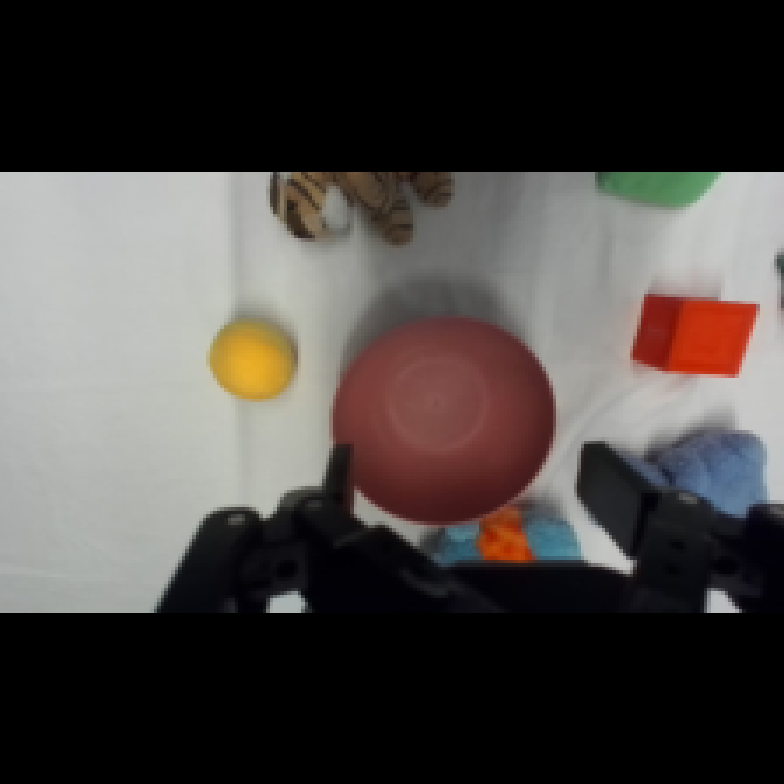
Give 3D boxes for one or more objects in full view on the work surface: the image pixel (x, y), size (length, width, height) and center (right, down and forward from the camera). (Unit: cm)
1. red block: [677, 334]; [6.4, 5.5, 5.0]; [23.8, -4.7, 34.3] cm
2. yellow ball: [253, 362]; [6.0, 5.6, 6.0]; [-10.7, -3.0, 34.9] cm
3. red bowl: [446, 421]; [17.0, 16.8, 5.1]; [4.4, 2.3, 36.5] cm

